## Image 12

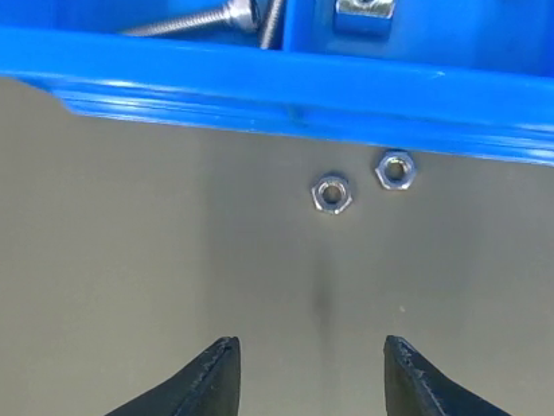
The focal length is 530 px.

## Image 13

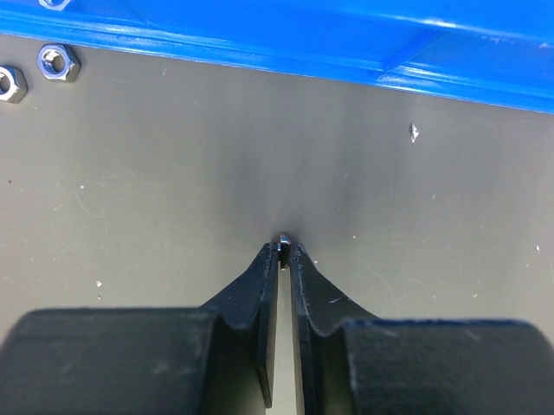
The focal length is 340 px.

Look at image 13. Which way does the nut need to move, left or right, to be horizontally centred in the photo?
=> right
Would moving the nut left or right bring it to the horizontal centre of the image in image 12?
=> left
